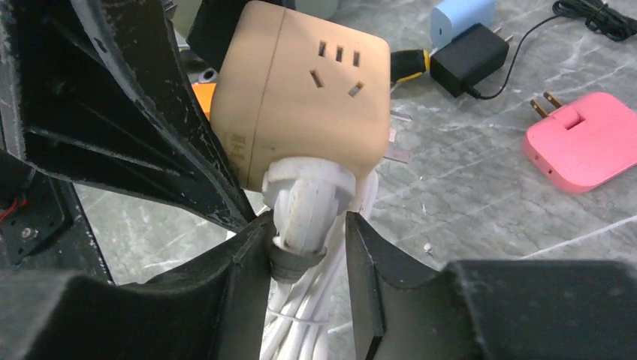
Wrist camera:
> Does the pink adapter at pixel column 580, row 142 have to shift right to be in line with the gripper, which stays put? Answer yes or no.
No.
> left or right: which way does the pink adapter at pixel column 580, row 142 go to reach the black adapter at pixel column 469, row 59?
Left.
> Direction check: does moving the tan socket to the pink adapter at pixel column 580, row 142 mean going left or right in the image?
Right.
> To end up at the pink adapter at pixel column 580, row 142, does the tan socket have to move farther from the camera or closer to it?
Farther.
> Would getting the tan socket to the black adapter at pixel column 469, row 59 involve moving it closer to the camera or farther from the camera?
Farther.
> Toward the black adapter at pixel column 469, row 59 in the image: is the pink adapter at pixel column 580, row 142 moved up or down?
Up.
